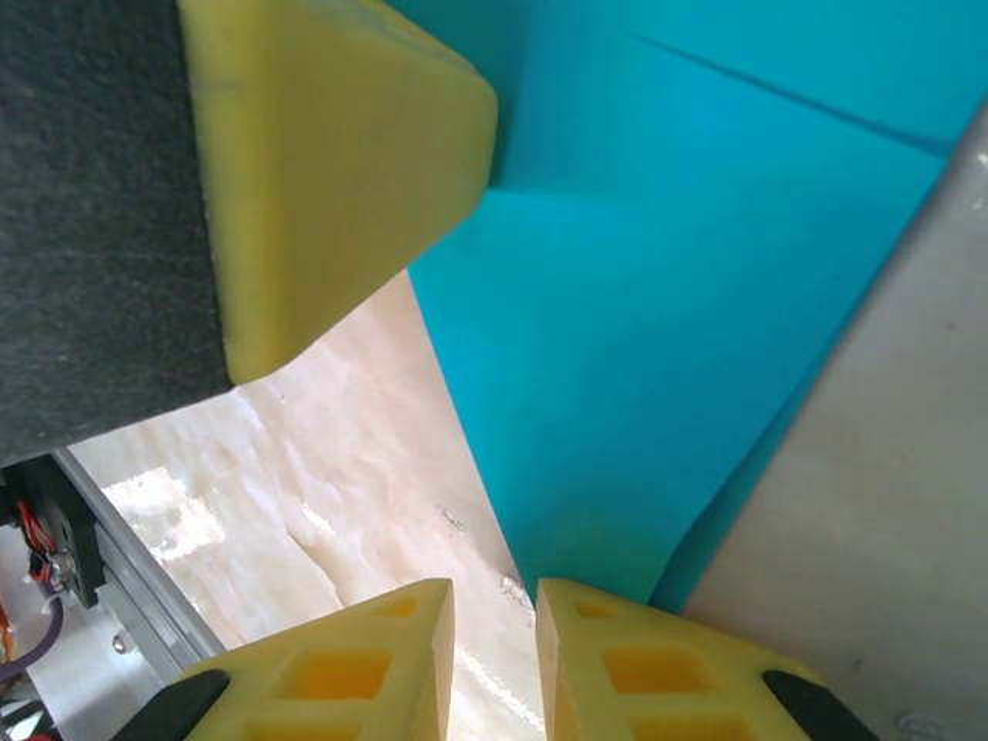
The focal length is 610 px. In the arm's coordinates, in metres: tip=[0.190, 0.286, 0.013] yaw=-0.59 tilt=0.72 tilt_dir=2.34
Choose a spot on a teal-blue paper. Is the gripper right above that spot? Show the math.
Teal-blue paper: at (684, 227)
Where the gripper would land: (524, 586)
Offset right in the picture ≈ 0.022 m
Offset up in the picture ≈ 0.058 m
Picture right, in the arm's axes = (cos(yaw), sin(yaw)) = (cos(-0.59), sin(-0.59)) = (0.831, -0.556)
Picture up, in the arm's axes = (-sin(yaw), cos(yaw)) = (0.556, 0.831)
Move = offset right × picture right + offset up × picture up = 0.022 × (0.831, -0.556) + 0.058 × (0.556, 0.831) = (0.051, 0.036) m
New position = tip + move = (0.190, 0.286) + (0.051, 0.036) = (0.241, 0.322) m
Distance to move = √(0.051² + 0.036²) = 0.062 m
Lined up (within 0.02 m)? 0.062 ≥ 0.02, so no
